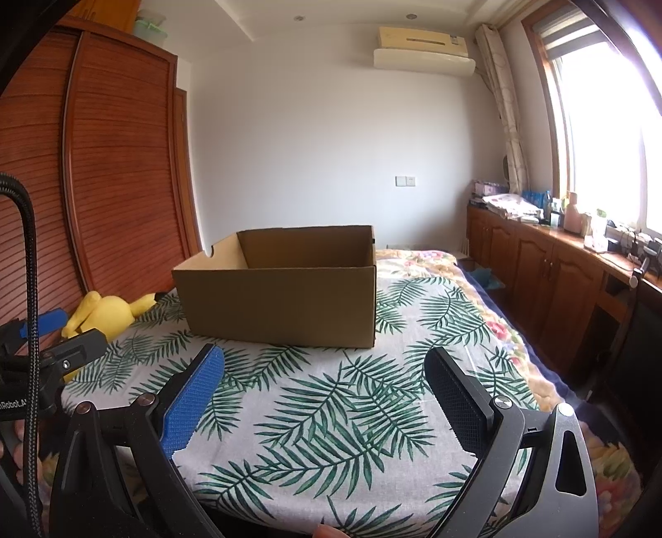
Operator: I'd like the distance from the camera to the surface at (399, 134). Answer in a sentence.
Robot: The depth of the surface at (399, 134) is 72 inches.
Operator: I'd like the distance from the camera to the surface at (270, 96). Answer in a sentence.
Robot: The depth of the surface at (270, 96) is 70 inches.
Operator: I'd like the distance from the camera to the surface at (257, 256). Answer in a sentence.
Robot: The depth of the surface at (257, 256) is 22 inches.
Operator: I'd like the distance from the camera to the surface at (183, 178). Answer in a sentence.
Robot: The depth of the surface at (183, 178) is 76 inches.
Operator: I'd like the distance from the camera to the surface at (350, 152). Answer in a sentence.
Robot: The depth of the surface at (350, 152) is 76 inches.
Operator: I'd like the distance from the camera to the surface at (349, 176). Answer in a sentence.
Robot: The depth of the surface at (349, 176) is 79 inches.
